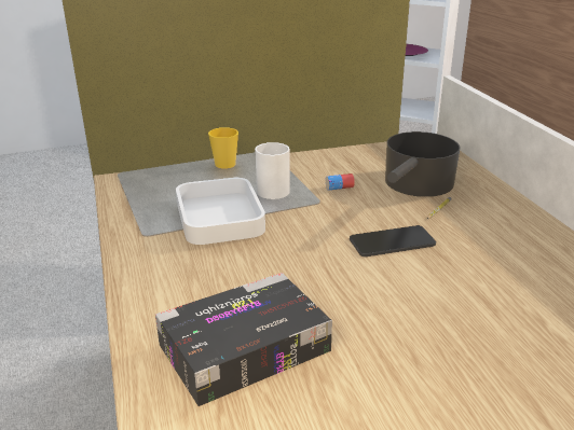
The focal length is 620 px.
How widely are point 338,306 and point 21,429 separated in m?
1.133

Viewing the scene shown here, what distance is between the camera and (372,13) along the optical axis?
71.76 inches

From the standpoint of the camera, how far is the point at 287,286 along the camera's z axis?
990 millimetres

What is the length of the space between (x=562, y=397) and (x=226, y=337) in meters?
0.481

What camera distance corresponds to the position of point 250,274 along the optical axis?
1.129 metres

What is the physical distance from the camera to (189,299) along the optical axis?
3.493 feet

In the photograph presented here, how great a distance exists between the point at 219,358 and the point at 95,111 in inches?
42.87

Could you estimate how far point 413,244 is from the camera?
1.200 meters

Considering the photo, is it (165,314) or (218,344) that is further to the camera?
(165,314)

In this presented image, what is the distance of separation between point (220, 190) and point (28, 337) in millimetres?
1054

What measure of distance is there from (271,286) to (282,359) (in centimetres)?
13.8

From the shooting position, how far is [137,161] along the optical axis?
5.982 feet

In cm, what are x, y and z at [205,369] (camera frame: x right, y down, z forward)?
(-10.7, 20.3, 82.4)

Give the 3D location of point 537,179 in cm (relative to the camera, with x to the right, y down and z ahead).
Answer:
(55.8, -7.9, 134.7)

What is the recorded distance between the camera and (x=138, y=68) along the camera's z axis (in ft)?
5.600

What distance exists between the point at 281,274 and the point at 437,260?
328mm

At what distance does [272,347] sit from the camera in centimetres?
87.0

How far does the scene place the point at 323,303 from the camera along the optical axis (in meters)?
1.047

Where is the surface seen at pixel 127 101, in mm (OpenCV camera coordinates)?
(-433, -309, 1739)
